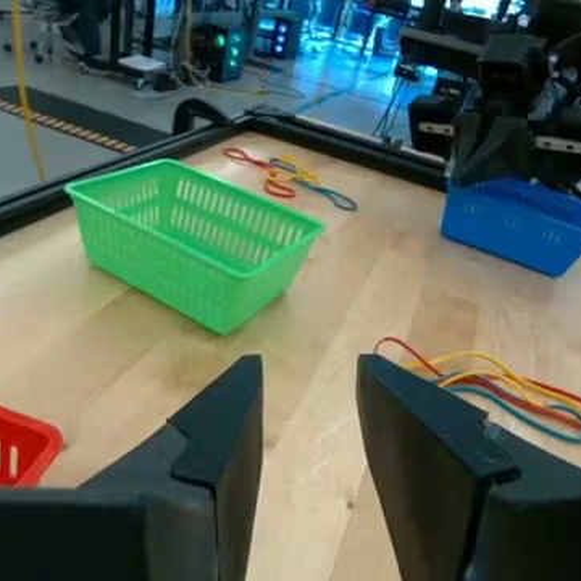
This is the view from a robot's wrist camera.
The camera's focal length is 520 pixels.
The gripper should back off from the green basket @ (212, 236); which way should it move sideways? Right
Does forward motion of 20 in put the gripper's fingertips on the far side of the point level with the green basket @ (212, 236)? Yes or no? Yes
